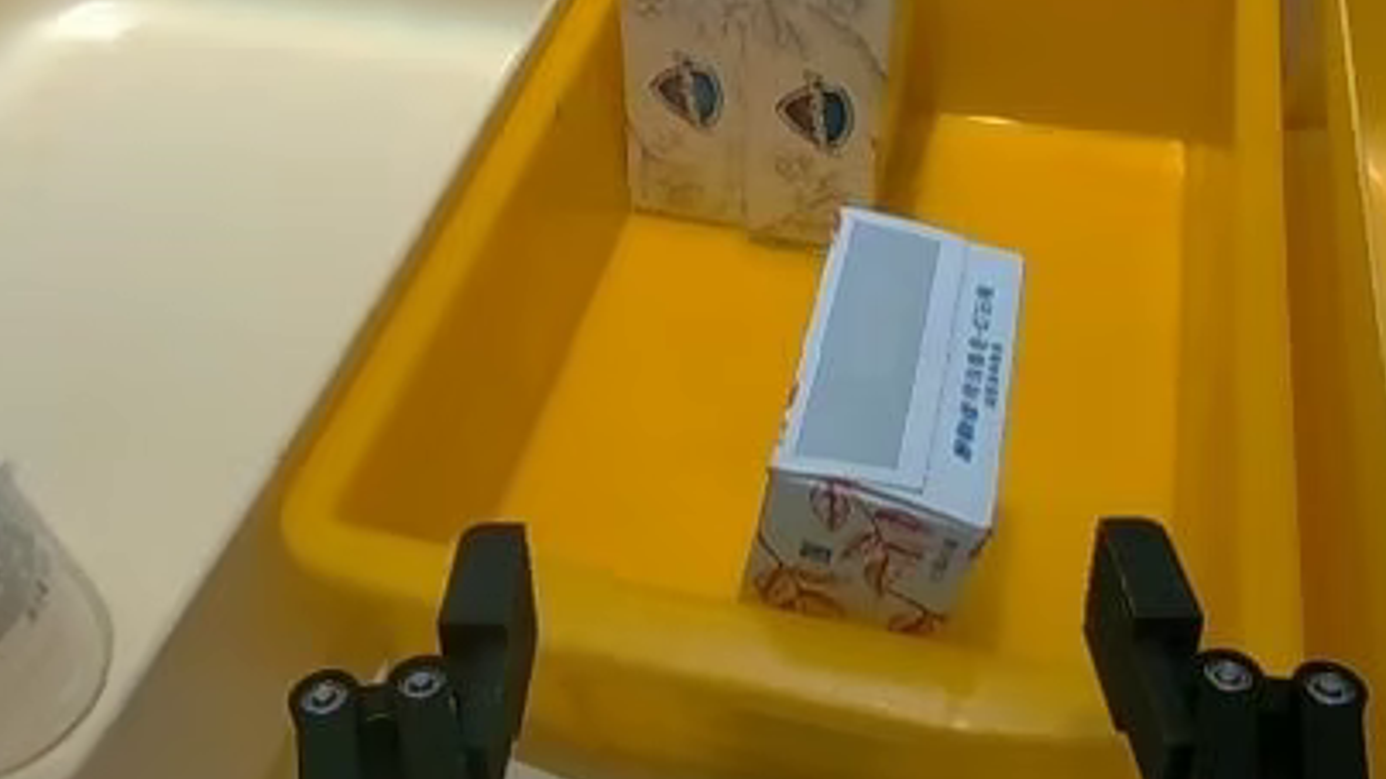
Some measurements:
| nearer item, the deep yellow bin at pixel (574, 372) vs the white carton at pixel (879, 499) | the white carton |
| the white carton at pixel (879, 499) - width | 3.3 centimeters |
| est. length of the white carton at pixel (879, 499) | 6.8 centimeters |
